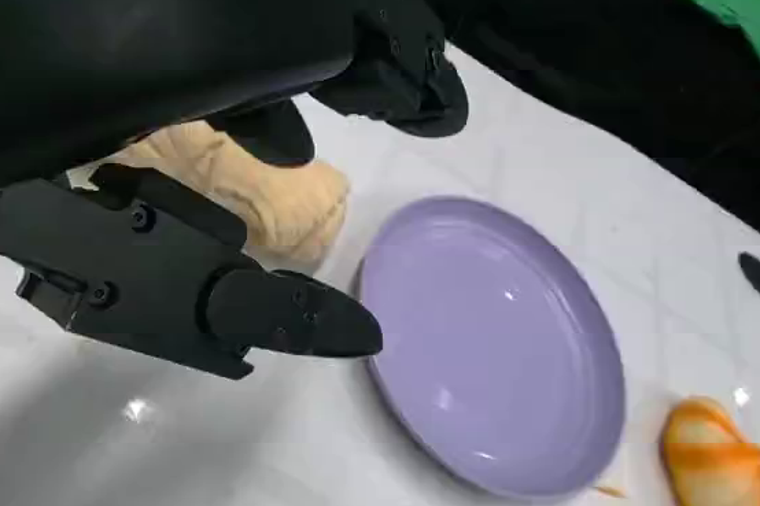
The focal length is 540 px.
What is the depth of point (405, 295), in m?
0.34
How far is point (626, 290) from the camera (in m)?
0.45
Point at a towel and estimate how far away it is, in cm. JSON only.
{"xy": [247, 191], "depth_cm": 28.7}
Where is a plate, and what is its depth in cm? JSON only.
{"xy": [495, 346], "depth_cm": 34.9}
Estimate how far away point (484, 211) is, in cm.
39.2
